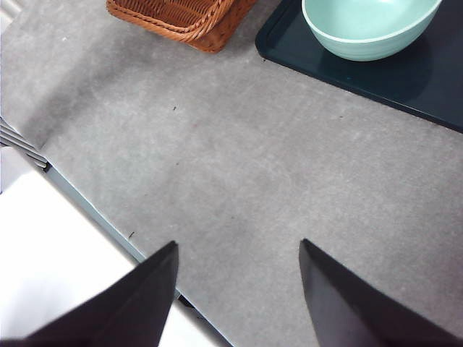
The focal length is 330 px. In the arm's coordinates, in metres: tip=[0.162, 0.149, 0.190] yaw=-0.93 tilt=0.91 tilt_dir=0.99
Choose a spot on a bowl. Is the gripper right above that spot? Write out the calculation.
Bowl: pixel (369, 24)
Spot straight below the gripper: (321, 297)
Error right in the picture ≈ 0.078 m
Error up in the picture ≈ 0.261 m
Picture right, in the arm's axes = (cos(yaw), sin(yaw)) = (cos(-0.93), sin(-0.93)) = (0.598, -0.802)
Picture up, in the arm's axes = (-sin(yaw), cos(yaw)) = (0.802, 0.598)
Move = error right * picture right + error up * picture up = 0.078 * (0.598, -0.802) + 0.261 * (0.802, 0.598) = (0.256, 0.094) m
Goal = tip + move = (0.162, 0.149) + (0.256, 0.094) = (0.418, 0.243) m
Length of the move = sqrt(0.256^2 + 0.094^2) = 0.273 m
Lined up (within 0.02 m)? 0.273 >= 0.02, so no
